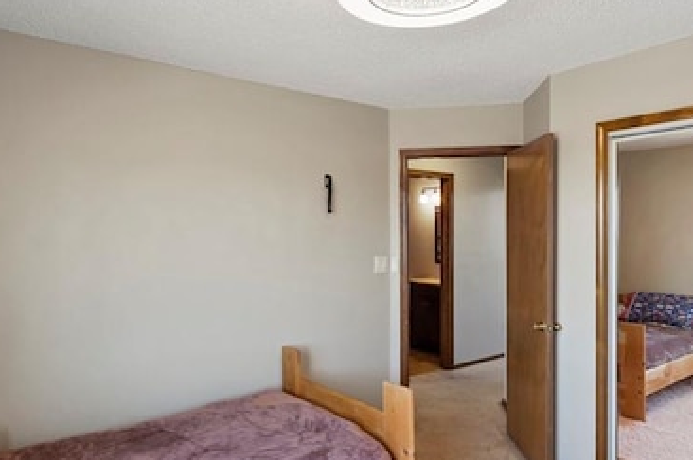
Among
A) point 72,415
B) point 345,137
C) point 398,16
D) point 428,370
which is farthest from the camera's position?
point 428,370

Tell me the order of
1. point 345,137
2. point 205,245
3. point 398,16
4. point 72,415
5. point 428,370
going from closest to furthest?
point 398,16, point 72,415, point 205,245, point 345,137, point 428,370

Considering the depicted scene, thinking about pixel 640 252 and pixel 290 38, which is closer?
pixel 290 38

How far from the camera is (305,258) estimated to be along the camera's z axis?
3.27 m

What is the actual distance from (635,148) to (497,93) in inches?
35.8

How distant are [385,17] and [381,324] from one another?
2434 mm

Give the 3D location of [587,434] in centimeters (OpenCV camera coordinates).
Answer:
(130, 111, 279)

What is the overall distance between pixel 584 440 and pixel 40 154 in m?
3.13

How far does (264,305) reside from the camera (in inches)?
120

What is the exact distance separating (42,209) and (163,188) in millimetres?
582

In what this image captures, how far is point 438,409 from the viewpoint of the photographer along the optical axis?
13.5ft

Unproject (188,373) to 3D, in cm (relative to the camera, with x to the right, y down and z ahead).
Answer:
(-87, 79, 272)

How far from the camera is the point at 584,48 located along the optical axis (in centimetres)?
255

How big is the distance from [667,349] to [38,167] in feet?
11.5

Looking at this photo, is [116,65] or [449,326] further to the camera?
[449,326]

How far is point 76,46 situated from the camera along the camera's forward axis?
7.89 ft

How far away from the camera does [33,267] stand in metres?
2.26

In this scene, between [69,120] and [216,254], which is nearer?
[69,120]

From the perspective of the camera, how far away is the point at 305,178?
3271 millimetres

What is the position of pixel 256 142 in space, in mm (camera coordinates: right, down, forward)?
(-547, -519, 3047)

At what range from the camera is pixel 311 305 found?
3.29m

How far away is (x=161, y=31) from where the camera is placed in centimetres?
227

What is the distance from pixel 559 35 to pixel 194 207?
2.01 m
